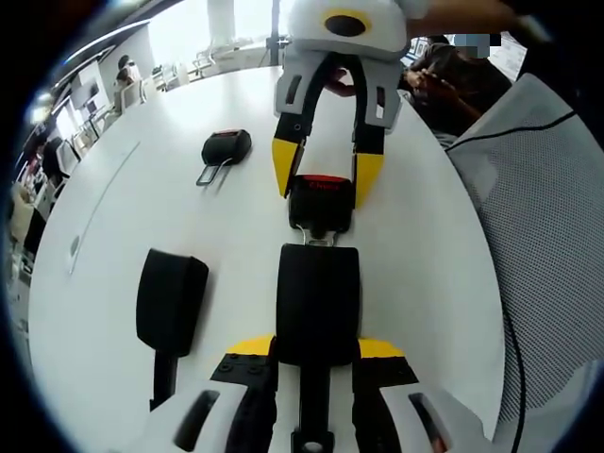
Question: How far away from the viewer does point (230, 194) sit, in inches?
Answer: Around 6.8 inches

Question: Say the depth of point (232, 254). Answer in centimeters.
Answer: Around 14.7 centimeters

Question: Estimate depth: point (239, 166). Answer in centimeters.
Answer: Around 19.2 centimeters

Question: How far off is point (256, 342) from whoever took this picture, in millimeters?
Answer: Around 94 millimeters

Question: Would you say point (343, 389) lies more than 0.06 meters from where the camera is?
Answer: Yes

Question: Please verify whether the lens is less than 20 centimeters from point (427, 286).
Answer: Yes

